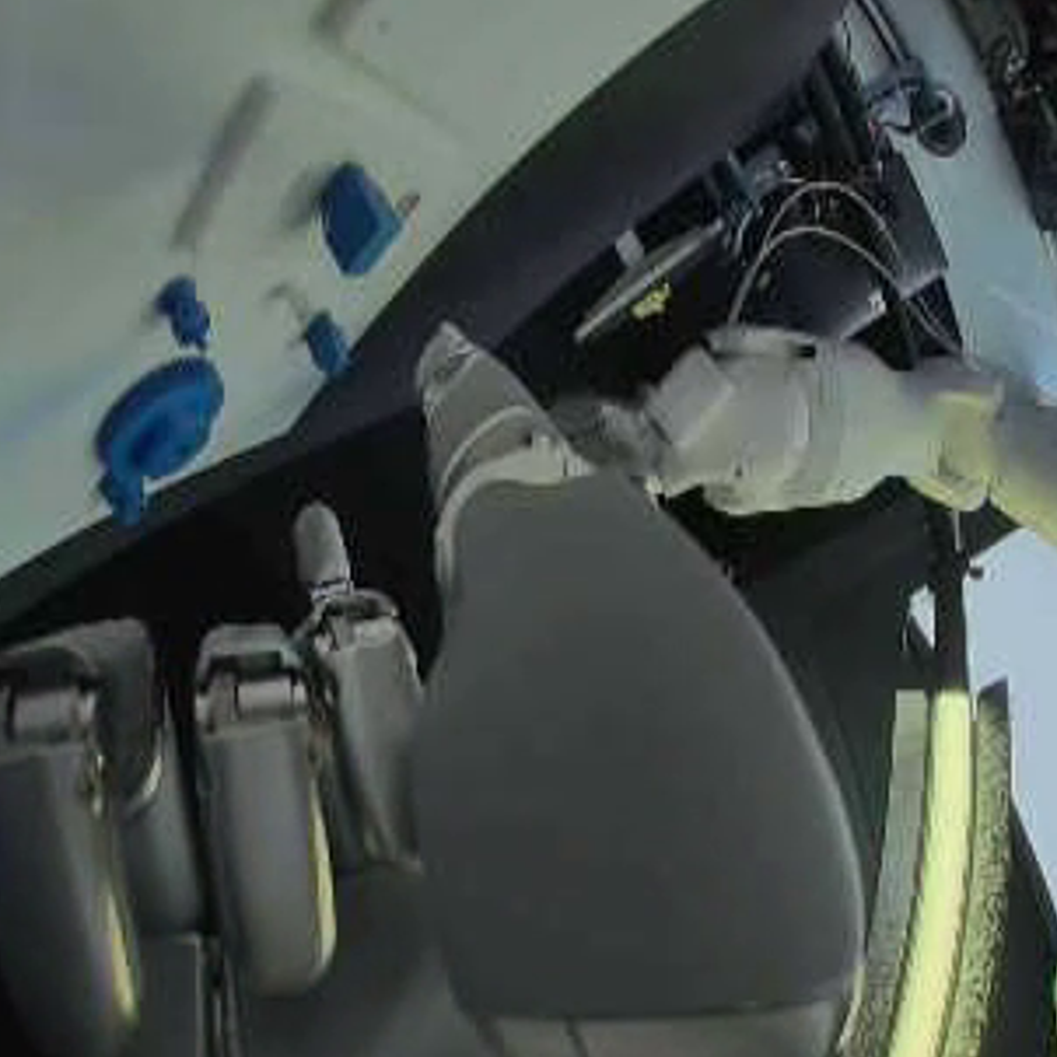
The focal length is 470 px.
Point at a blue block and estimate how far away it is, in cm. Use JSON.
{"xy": [355, 215], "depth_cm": 13.2}
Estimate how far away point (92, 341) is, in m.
0.118
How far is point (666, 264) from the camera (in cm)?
126.0
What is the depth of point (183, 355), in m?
0.167
